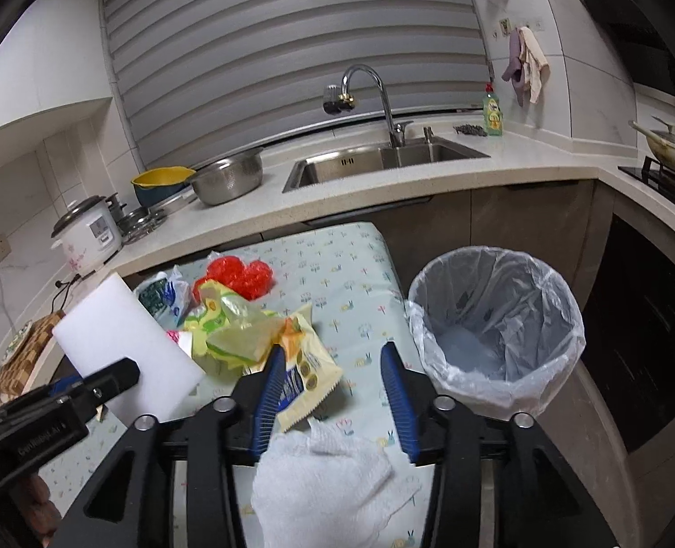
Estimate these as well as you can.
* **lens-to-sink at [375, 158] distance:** 97.9 cm.
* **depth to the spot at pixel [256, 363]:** 28.6 cm.
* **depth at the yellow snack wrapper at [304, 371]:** 25.2 cm.
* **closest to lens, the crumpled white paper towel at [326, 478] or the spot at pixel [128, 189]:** The crumpled white paper towel at [326, 478].
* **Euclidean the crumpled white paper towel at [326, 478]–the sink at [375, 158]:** 101.2 cm.
